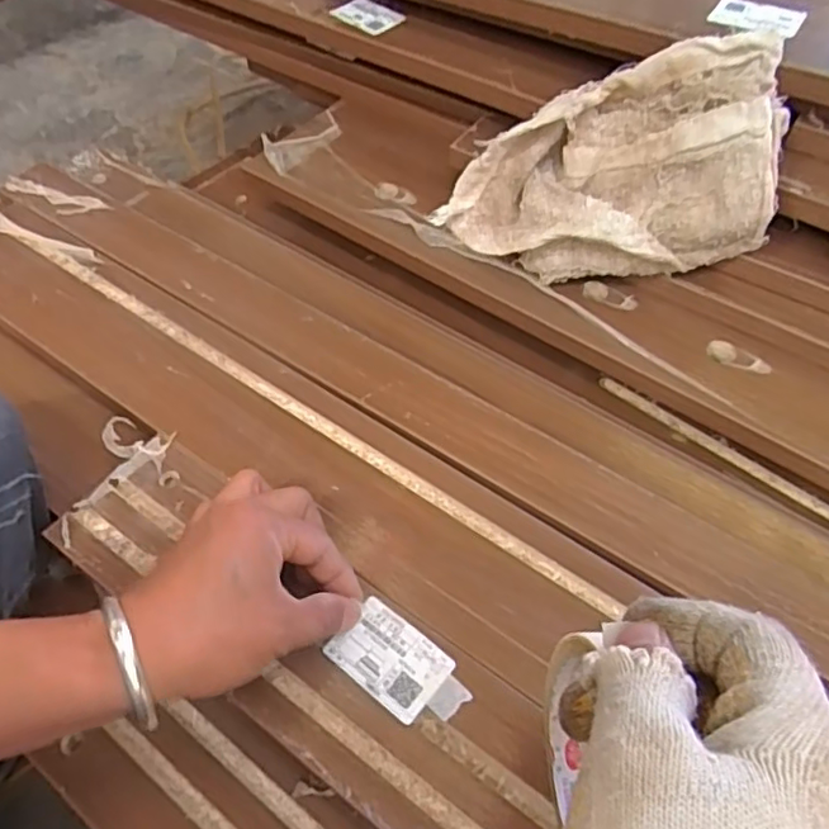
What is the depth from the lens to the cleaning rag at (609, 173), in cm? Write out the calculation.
Edges: (428, 216), (777, 186)
Actual size across the line of sight ≈ 24.6 cm
Size in the image = √((777 − 428)² + (216 − 186)²) = 350 px
Focal length ≈ 710 px
Distance = focal length × actual size ÷ size in the image = 710 × 24.6 ÷ 350 = 49.9 cm
